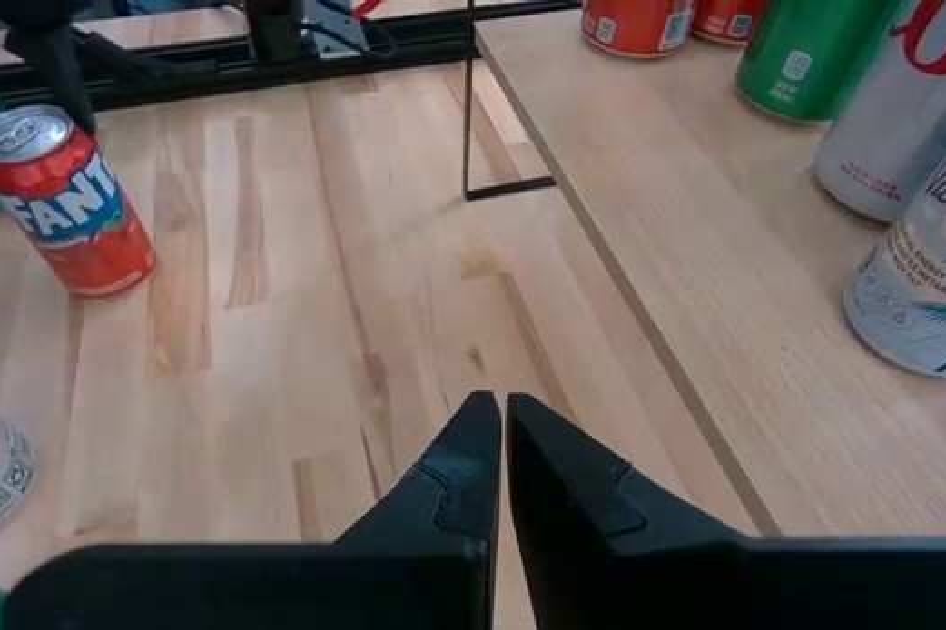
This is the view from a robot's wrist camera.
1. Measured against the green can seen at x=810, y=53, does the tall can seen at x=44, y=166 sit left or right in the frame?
left
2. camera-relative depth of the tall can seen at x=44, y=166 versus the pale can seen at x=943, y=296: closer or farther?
farther
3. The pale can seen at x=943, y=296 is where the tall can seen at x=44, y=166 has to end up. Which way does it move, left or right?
right
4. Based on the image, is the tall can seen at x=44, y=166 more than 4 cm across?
Yes
